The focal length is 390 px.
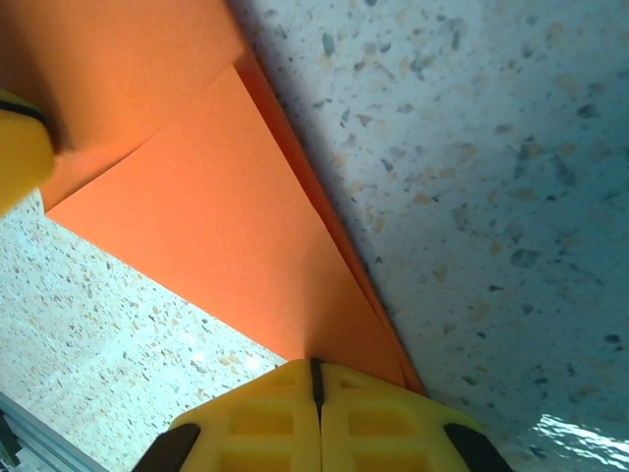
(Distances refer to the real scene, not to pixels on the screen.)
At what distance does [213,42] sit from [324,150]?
0.028 meters

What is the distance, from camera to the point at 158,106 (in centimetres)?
8.2

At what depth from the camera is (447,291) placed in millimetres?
67

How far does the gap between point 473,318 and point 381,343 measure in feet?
0.063

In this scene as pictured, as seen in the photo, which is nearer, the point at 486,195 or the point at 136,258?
the point at 486,195

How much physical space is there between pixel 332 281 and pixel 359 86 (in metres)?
0.037

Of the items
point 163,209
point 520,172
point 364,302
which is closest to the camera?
point 520,172

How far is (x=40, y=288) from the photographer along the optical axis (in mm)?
164

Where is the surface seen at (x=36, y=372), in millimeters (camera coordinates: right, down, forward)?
(-161, 76, 220)

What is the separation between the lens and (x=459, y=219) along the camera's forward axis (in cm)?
6.1

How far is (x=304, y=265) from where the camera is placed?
80 mm

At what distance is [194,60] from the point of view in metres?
0.073

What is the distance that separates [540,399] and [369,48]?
0.065 metres

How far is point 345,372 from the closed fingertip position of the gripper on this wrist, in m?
0.013

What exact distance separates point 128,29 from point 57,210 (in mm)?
71

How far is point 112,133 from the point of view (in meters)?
0.093

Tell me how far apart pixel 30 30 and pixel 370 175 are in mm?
91

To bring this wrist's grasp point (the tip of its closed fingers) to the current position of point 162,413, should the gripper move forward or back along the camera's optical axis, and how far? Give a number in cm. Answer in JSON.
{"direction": "forward", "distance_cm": 5.8}

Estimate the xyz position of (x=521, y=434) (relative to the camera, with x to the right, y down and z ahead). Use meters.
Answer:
(0.038, 0.036, 0.071)

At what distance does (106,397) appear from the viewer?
17.7 cm

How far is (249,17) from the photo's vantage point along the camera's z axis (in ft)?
0.213

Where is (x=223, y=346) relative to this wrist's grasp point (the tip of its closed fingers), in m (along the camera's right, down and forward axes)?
(-0.028, -0.004, 0.017)

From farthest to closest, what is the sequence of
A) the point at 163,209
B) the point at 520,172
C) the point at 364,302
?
the point at 163,209 → the point at 364,302 → the point at 520,172

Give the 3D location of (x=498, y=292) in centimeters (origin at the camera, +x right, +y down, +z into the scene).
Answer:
(3.0, 0.9, 6.2)

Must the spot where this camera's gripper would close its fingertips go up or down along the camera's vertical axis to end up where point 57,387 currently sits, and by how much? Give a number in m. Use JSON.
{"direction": "down", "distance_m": 0.048}

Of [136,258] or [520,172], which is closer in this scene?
[520,172]
